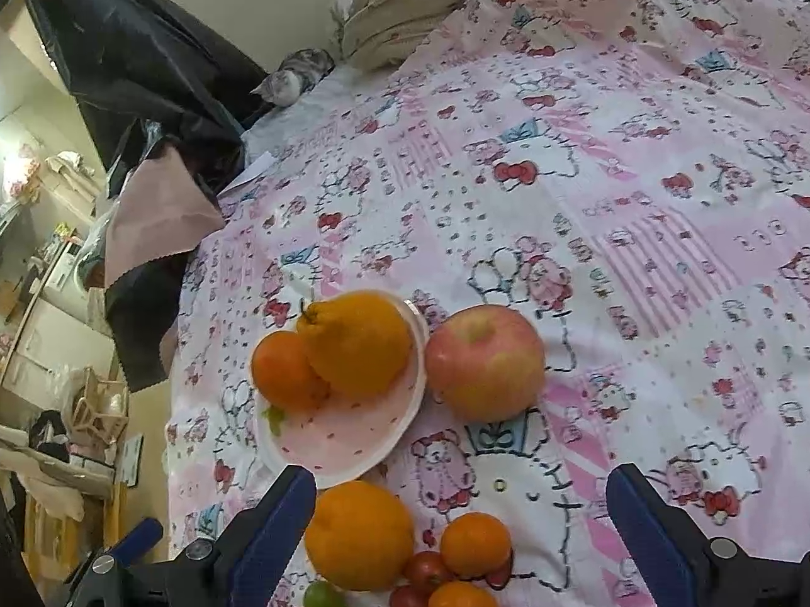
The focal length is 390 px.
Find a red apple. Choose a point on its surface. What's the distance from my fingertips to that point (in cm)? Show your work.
Where the fingertips would meet: at (463, 469), depth: about 12.9 cm
Red apple: at (488, 354), depth: about 24.1 cm
Forward = object depth - fingertip depth = 24.1 - 12.9 = 11.2 cm
Right of the fingertips: about 1.6 cm
Down from the fingertips: about -4.1 cm
Straight-line distance = sqrt(forward^2 + right^2 + down^2) = sqrt(11.2^2 + 1.6^2 + (-4.1)^2) = 12.0 cm
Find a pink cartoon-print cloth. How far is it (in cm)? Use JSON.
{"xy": [649, 155], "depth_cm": 31.3}
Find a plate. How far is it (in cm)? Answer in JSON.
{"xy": [344, 439], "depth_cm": 33.1}
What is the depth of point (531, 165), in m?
0.366
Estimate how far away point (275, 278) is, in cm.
47.7
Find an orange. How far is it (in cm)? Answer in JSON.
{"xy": [358, 536], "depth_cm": 22.3}
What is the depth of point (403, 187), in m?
0.461
